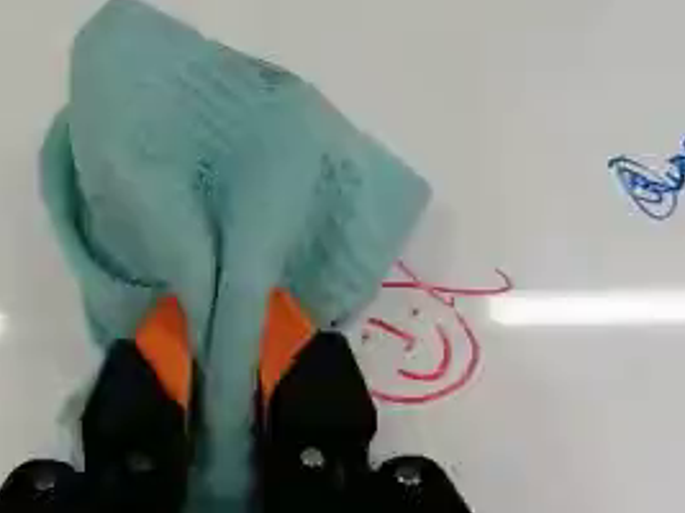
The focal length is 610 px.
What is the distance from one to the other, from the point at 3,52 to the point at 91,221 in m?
0.157

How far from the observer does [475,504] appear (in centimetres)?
19.8

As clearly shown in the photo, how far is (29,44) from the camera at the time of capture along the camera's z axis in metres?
0.260

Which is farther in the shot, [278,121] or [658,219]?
[658,219]

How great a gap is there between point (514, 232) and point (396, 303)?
0.183ft

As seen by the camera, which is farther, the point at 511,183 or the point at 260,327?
the point at 511,183

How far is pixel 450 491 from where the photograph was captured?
130 millimetres

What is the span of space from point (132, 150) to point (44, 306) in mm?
86

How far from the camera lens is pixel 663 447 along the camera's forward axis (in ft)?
0.707

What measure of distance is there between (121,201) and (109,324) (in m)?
0.035

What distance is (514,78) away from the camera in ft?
0.932

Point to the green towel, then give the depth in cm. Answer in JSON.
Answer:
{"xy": [211, 157], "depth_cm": 16.0}

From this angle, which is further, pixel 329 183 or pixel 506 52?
pixel 506 52

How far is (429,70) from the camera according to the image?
0.920 feet

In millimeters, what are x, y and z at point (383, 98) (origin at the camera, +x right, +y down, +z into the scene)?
(17, -69, 269)

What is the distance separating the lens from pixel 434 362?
0.217 metres

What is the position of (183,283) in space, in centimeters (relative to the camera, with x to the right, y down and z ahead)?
(-3.9, 0.6, 14.5)

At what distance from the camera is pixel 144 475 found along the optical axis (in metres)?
0.114
